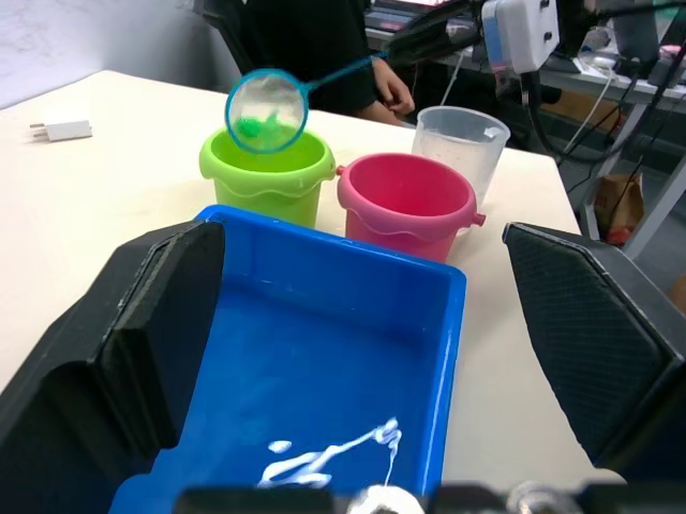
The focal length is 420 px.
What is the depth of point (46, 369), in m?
0.05
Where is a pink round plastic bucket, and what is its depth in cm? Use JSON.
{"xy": [408, 203], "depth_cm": 38.0}
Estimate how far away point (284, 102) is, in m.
0.34
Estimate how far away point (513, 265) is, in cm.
9.5
